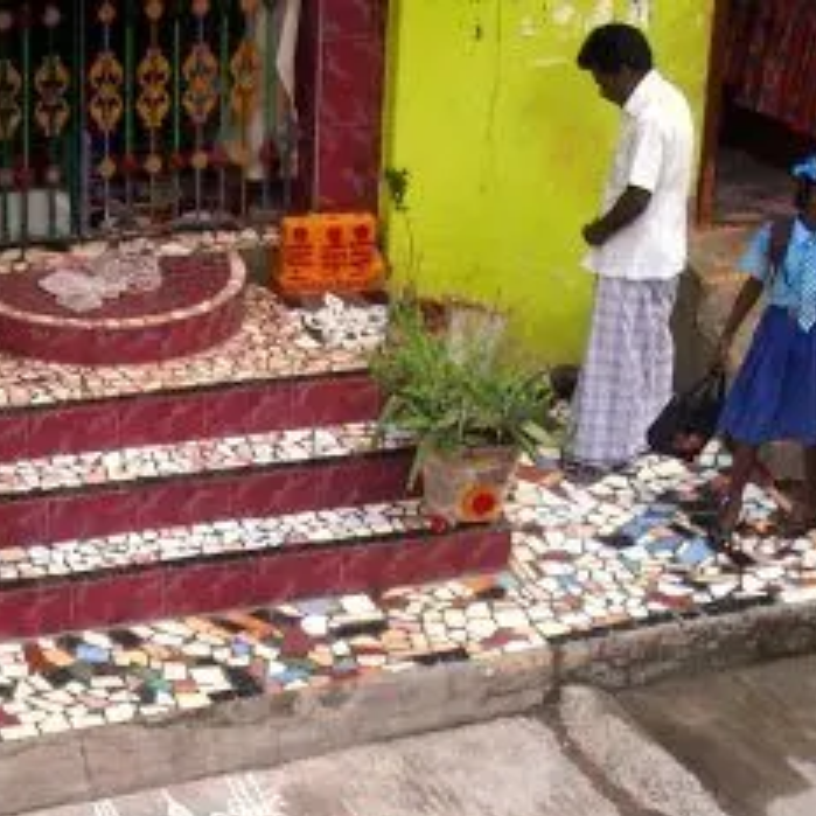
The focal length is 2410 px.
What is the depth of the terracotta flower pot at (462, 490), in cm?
799.2
